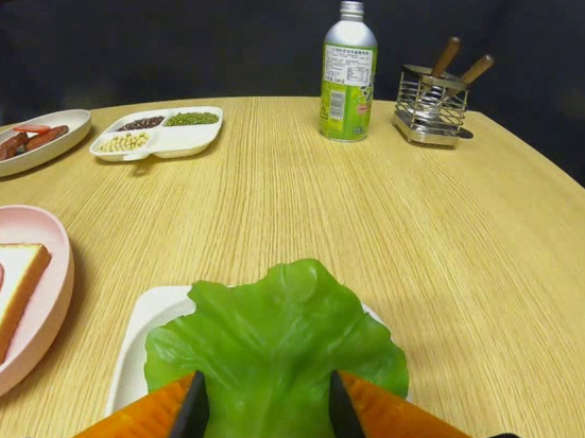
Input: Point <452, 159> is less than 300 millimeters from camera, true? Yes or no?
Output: no
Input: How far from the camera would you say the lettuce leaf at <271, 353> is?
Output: 141 millimeters
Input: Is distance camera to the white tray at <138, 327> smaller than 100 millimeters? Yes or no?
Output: no
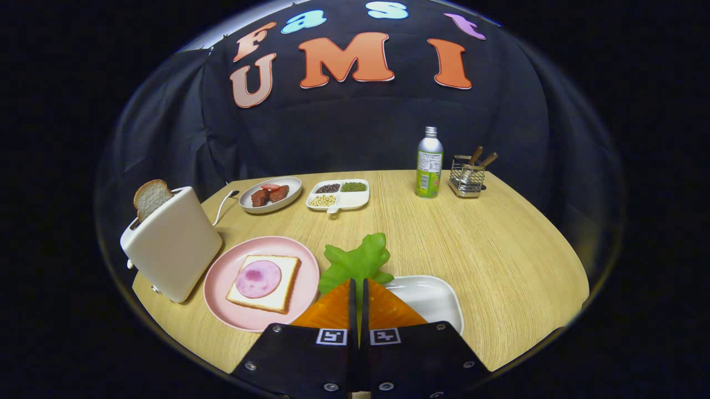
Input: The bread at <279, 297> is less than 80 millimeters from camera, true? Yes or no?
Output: no
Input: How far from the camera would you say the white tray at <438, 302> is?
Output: 187 millimeters
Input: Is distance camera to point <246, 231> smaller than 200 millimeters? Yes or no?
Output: no
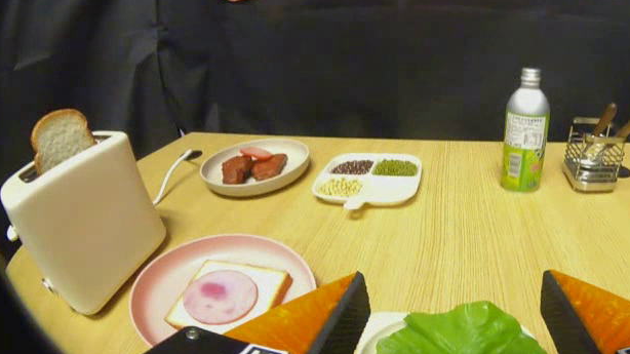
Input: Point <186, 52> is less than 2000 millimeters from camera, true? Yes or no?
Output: yes
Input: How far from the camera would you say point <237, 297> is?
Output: 301 millimeters
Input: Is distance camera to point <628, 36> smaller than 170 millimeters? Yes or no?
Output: no
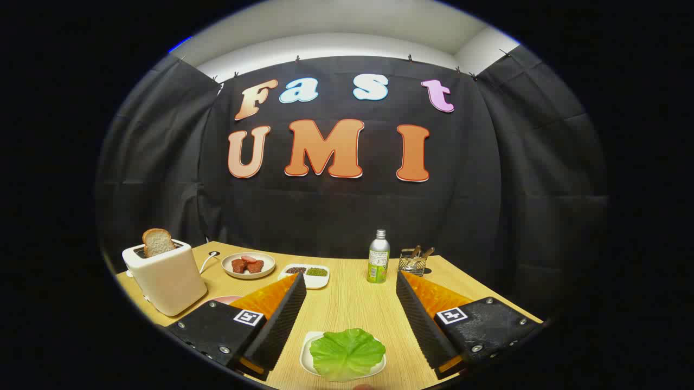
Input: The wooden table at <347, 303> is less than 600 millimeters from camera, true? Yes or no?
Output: yes
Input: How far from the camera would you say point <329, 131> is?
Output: 781 millimeters
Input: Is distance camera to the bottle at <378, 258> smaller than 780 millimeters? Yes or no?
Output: yes
